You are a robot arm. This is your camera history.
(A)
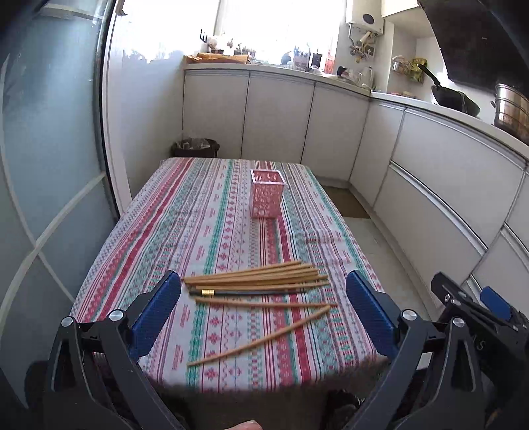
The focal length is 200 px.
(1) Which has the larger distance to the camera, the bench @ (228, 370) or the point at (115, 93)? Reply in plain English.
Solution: The point at (115, 93), I'd say.
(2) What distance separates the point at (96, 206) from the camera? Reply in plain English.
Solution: I'd say 334 millimeters.
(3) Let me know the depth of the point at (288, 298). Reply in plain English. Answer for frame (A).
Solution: That's 321 millimeters.
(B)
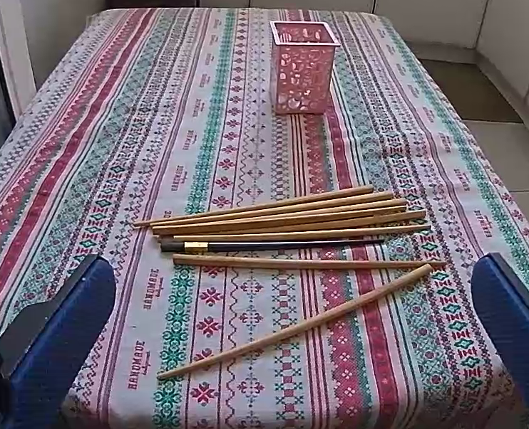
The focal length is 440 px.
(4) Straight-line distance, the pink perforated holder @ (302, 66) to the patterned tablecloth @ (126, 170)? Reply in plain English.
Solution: Estimated: 238 millimeters.
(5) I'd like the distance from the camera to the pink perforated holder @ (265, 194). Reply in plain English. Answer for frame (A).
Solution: Approximately 471 millimeters.
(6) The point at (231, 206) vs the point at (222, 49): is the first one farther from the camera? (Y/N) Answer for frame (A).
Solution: N.
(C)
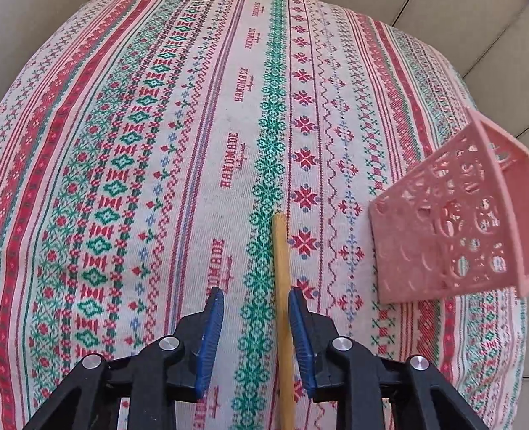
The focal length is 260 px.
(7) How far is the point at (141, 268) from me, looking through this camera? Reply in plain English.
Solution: Depth: 124 millimeters.
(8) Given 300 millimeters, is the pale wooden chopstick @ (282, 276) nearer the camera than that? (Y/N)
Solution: Y.
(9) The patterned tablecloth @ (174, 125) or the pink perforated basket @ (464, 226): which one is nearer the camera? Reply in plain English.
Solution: The pink perforated basket sits closer.
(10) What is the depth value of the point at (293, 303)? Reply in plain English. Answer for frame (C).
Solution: The depth is 108 millimeters.
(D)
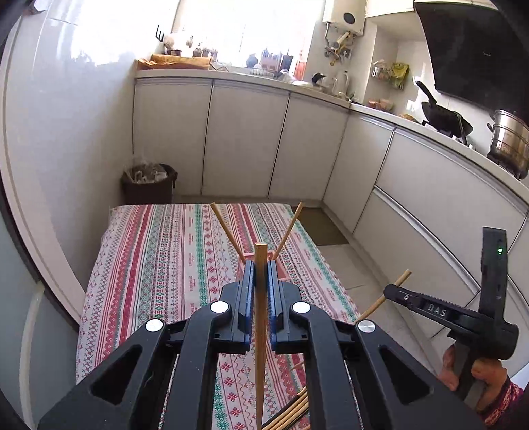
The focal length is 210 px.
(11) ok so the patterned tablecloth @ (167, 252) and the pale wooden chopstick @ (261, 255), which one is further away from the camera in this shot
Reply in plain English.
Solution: The patterned tablecloth, by depth.
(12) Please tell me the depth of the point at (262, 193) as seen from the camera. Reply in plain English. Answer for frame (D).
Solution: 1274 millimeters from the camera.
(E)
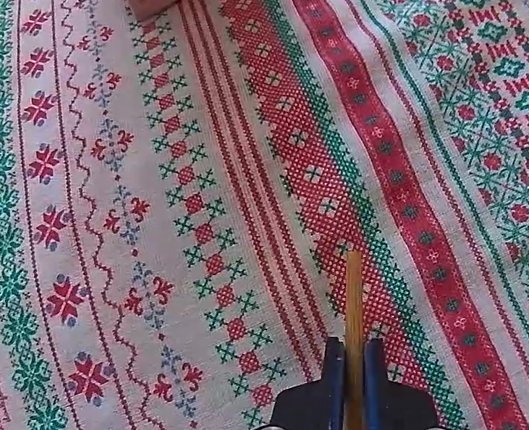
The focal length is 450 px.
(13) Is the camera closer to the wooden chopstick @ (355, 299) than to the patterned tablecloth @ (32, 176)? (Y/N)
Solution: Y.
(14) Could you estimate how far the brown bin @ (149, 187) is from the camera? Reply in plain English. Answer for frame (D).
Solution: Close to 785 millimeters.
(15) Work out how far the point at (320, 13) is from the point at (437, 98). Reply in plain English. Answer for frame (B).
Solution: Best guess: 352 millimeters.
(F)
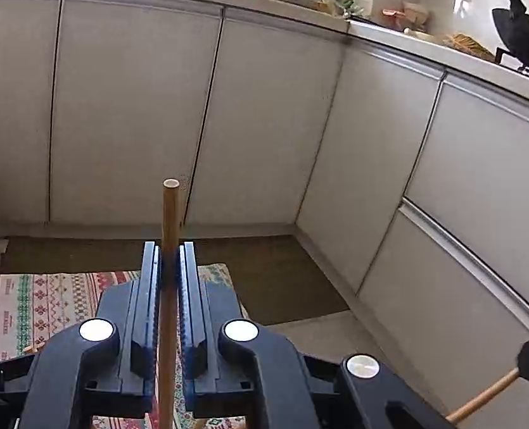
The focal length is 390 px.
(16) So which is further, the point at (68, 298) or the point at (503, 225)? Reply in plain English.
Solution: That's the point at (503, 225).
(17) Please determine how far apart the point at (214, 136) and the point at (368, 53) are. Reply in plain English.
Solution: Approximately 497 millimeters.
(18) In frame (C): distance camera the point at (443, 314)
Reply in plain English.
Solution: 150 millimeters.
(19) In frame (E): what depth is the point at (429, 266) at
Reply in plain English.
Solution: Somewhere near 138 millimeters.
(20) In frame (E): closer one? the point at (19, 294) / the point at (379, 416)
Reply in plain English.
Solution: That's the point at (379, 416).
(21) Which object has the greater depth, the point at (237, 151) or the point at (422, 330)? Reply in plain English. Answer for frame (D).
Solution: Probably the point at (237, 151).
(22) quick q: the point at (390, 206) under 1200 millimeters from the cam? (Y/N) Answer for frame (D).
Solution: Y.
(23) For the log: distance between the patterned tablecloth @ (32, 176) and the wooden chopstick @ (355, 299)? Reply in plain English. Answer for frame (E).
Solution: Around 134 millimeters.
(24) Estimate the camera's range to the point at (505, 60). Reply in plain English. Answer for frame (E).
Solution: It's roughly 161 millimeters from the lens.
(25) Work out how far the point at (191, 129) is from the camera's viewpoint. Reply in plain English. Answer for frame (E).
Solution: That's 161 millimeters.
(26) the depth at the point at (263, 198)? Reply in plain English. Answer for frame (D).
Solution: Roughly 1295 millimeters from the viewpoint.
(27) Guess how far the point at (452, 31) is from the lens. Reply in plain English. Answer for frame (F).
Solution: The camera is 1282 millimeters from the point at (452, 31).
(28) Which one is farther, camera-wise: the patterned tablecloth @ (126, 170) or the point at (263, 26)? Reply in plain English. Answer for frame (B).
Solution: The point at (263, 26), it's more distant.
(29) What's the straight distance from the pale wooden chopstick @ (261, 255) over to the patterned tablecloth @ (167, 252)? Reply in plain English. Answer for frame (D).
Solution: Estimated: 422 millimeters.
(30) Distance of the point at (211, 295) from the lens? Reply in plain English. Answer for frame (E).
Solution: It's roughly 142 millimeters from the lens.
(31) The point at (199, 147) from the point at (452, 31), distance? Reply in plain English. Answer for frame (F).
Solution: Roughly 1086 millimeters in a straight line.
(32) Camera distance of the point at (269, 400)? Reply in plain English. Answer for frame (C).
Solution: About 112 millimeters.
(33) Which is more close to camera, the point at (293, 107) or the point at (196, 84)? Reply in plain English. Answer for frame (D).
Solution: Going with the point at (196, 84).
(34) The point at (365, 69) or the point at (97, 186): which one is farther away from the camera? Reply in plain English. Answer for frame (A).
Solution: My answer is the point at (365, 69).
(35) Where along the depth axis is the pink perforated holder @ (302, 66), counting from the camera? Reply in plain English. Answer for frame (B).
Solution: The camera is 500 millimeters from the pink perforated holder @ (302, 66).
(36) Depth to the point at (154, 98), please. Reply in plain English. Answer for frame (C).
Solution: Approximately 163 millimeters.
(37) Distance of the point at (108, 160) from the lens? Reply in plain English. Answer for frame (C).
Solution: That's 140 millimeters.
